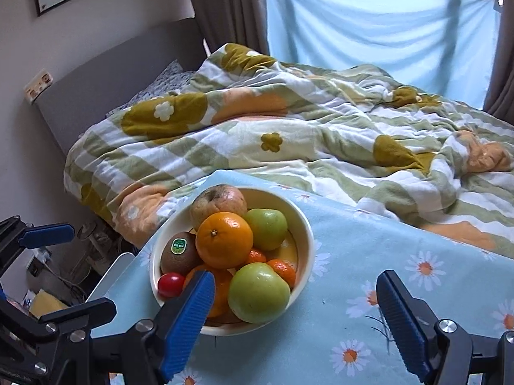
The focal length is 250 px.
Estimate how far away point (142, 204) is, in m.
0.656
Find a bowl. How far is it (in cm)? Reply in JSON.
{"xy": [227, 326], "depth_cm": 22.8}
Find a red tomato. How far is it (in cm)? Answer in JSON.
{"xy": [170, 284], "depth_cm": 24.2}
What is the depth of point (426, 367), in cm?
6.1
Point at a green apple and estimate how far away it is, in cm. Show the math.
Position in the image: (259, 294)
Edges: (235, 273), (278, 315)
Size in pixels = √((278 − 235)² + (315 − 273)²) = 60 px
Physical size ≈ 5.3 cm
Distance from the camera = focal length × physical size / size in pixels = 250 × 5.3 / 60 = 22.1 cm
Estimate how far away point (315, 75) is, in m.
1.132
